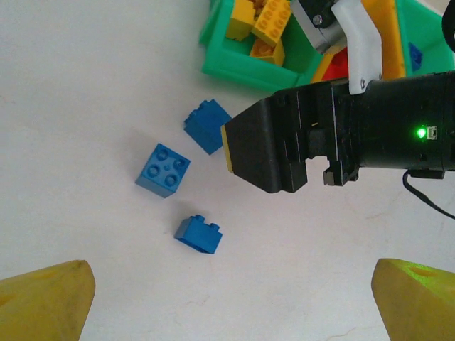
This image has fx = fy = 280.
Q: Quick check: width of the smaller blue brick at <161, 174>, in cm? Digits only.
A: 3.1
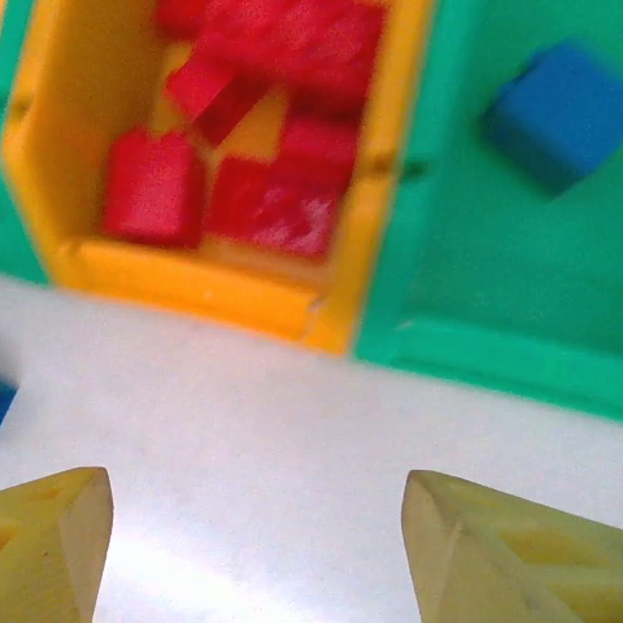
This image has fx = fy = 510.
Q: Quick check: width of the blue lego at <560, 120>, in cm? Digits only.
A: 4.0
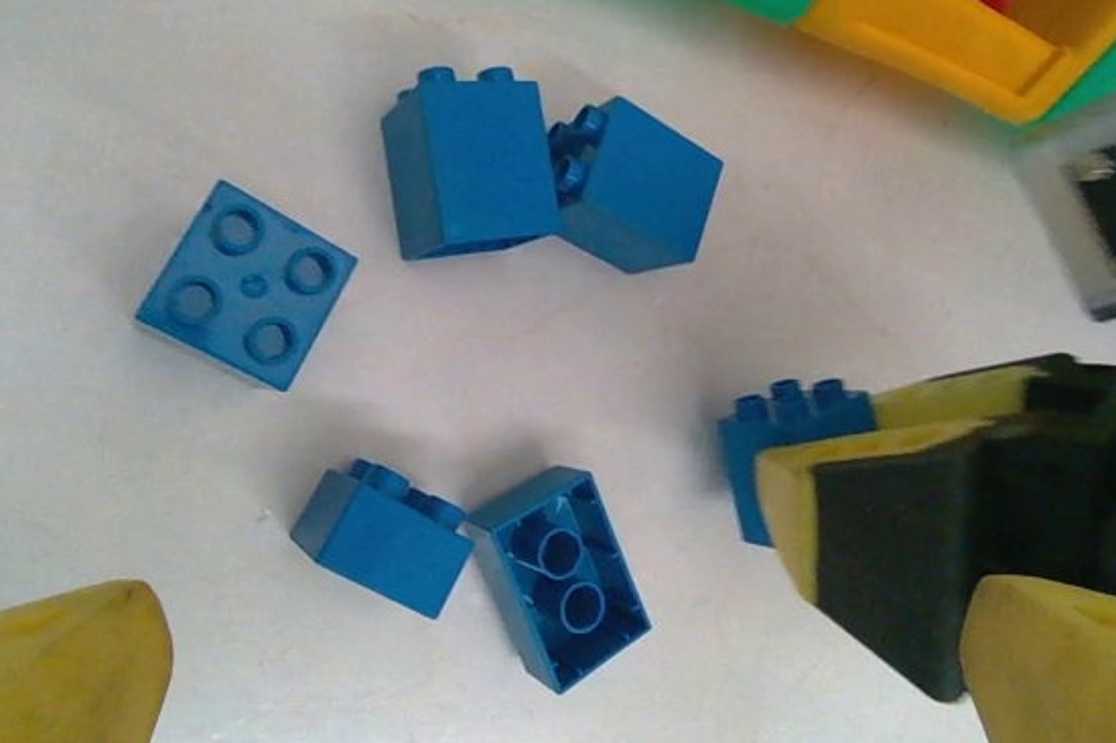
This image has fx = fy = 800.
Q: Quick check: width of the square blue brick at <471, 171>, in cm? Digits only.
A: 4.1
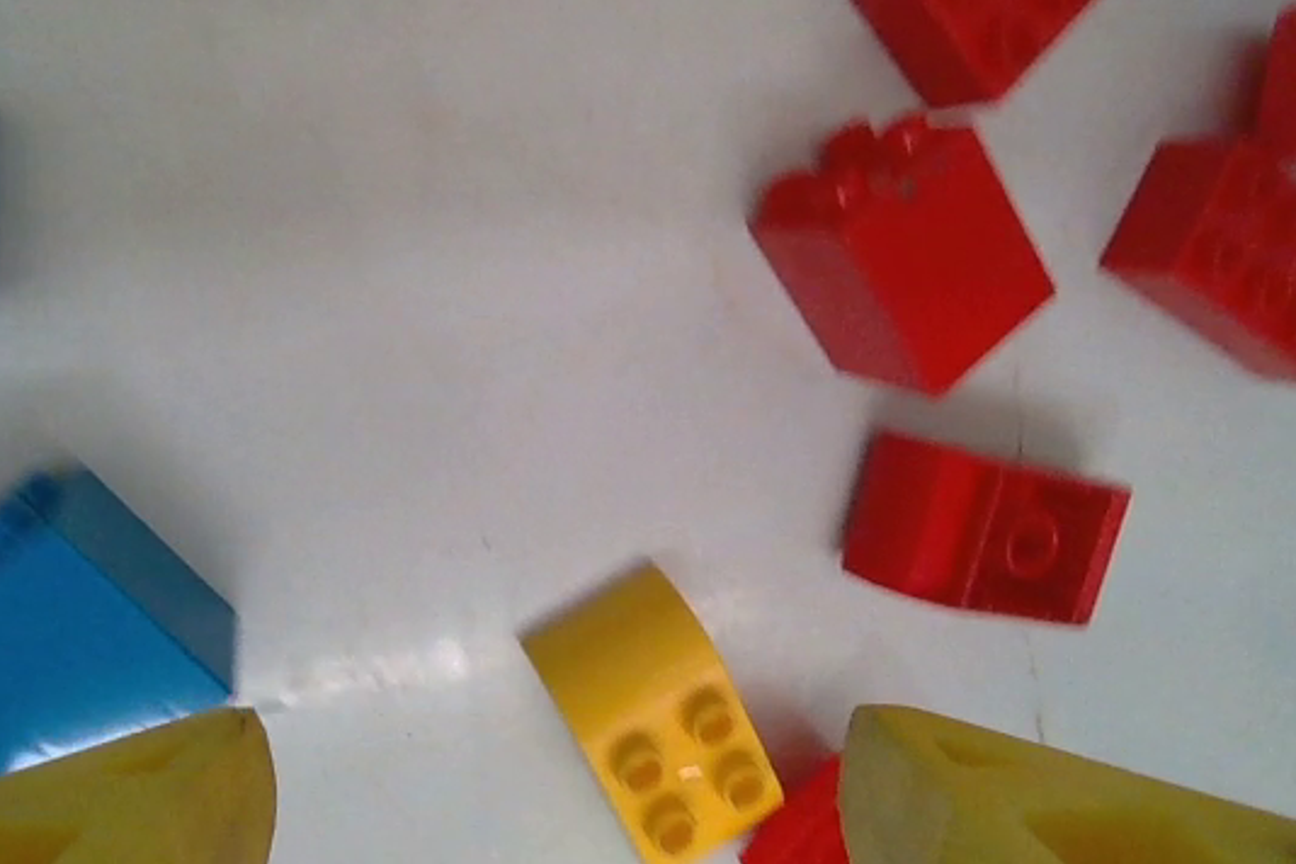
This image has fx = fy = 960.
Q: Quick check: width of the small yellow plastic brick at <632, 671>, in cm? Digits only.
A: 3.1
